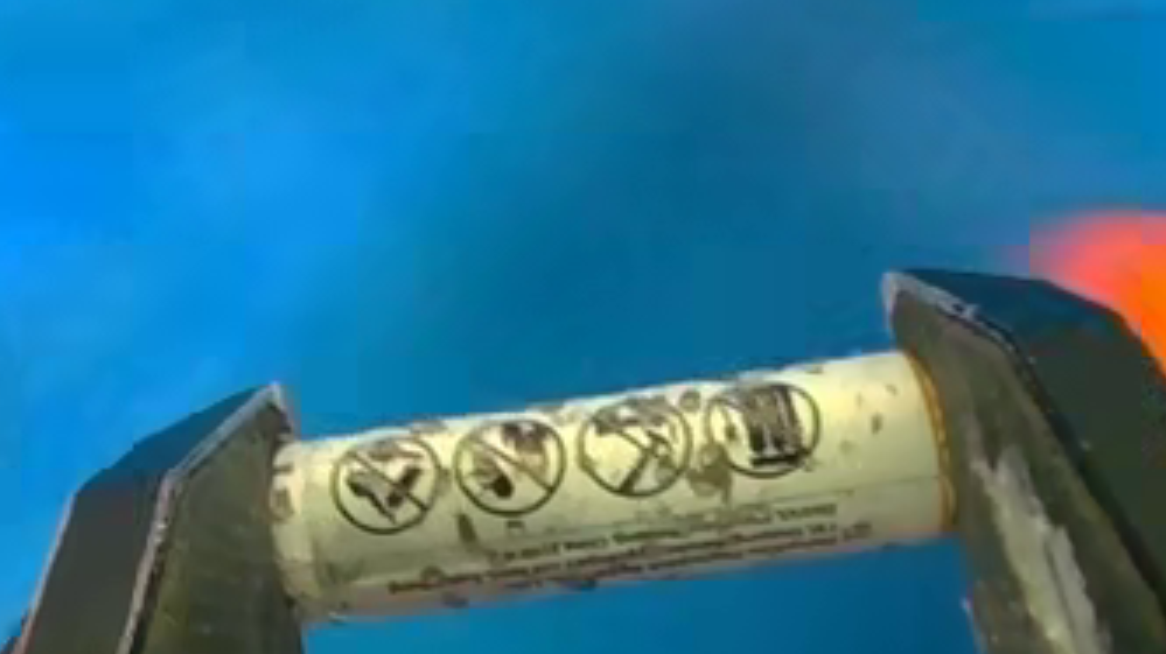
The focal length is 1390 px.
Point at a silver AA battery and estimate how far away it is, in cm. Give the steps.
Location: (449, 512)
Edges: (279, 537), (938, 441)
Size in pixels = √((938 − 279)² + (537 − 441)²) = 666 px
True size ≈ 4.5 cm
Depth = focal length × true size ÷ size in pixels = 1390 × 4.5 ÷ 666 = 9.4 cm
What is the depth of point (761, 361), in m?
0.137
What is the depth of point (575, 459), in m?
0.093
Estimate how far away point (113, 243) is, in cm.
14.7
